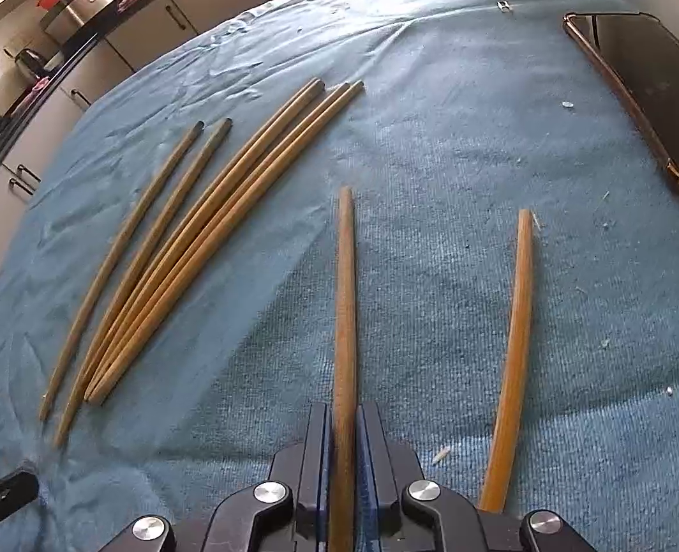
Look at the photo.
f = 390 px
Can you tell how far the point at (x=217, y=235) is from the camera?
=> The point at (x=217, y=235) sits about 195 millimetres away.
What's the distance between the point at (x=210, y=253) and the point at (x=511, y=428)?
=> 160 millimetres
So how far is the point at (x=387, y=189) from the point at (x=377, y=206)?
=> Estimated: 10 millimetres.
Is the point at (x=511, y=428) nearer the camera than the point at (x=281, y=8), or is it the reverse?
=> Looks like the point at (x=511, y=428).
